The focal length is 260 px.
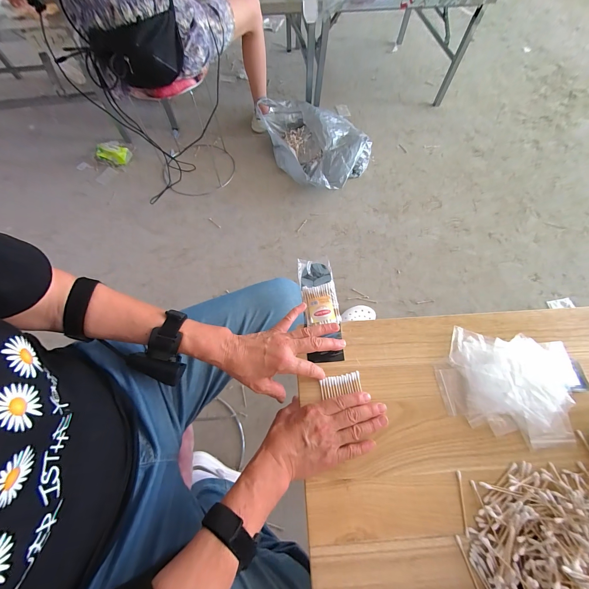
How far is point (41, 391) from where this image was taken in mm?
218

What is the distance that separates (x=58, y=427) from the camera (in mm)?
234

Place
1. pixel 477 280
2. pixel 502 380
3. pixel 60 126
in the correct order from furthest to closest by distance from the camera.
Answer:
pixel 60 126 > pixel 477 280 > pixel 502 380

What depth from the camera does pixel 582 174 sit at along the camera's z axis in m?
1.256

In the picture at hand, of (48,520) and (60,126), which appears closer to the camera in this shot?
(48,520)

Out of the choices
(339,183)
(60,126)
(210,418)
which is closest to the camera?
(210,418)

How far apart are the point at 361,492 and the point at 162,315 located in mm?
355

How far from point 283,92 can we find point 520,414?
1882mm

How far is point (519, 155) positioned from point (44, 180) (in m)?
2.372

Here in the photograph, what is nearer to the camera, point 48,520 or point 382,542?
point 48,520

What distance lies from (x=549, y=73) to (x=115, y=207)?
267.6cm

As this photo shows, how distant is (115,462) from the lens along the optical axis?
291mm

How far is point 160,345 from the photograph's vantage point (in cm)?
33.0

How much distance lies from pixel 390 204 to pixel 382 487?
1163mm

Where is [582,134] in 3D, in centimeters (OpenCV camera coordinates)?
(156.2, -86.6, 140.7)

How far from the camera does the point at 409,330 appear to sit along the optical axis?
0.446 m

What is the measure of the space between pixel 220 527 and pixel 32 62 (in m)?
1.717

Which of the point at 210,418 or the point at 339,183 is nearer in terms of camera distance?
the point at 210,418

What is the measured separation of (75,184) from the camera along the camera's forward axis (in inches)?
48.24

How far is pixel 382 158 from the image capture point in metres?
1.327

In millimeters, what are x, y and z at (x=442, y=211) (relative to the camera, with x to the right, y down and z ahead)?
(695, -387, 1217)

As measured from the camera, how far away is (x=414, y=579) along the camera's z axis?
1.032 ft

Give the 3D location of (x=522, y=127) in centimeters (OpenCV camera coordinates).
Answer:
(126.0, -92.1, 143.5)
